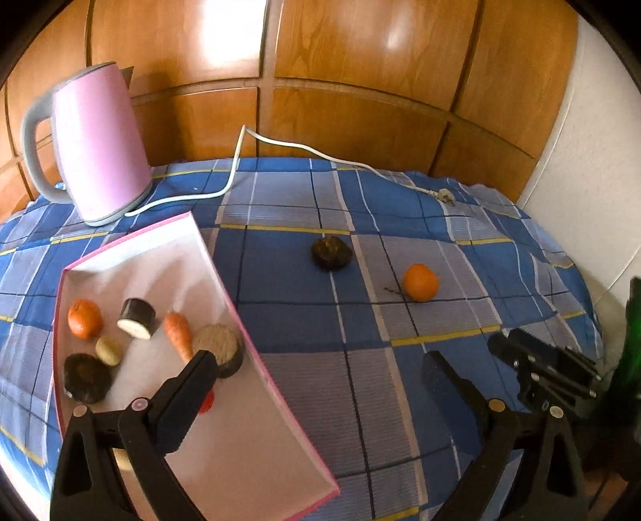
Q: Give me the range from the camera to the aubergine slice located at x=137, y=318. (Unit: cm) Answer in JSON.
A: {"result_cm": 15.9}
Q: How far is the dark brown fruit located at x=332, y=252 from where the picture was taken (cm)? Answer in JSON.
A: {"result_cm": 25.7}
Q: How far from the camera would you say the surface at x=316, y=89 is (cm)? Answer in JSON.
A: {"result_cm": 34.7}
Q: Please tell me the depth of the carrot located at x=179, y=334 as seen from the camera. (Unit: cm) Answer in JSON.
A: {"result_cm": 16.8}
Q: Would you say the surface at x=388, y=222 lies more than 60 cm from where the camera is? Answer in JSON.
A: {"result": false}
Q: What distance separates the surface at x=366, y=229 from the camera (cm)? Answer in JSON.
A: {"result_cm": 32.6}
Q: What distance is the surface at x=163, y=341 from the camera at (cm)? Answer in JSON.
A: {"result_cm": 17.8}
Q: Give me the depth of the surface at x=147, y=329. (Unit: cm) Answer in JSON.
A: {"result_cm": 16.5}
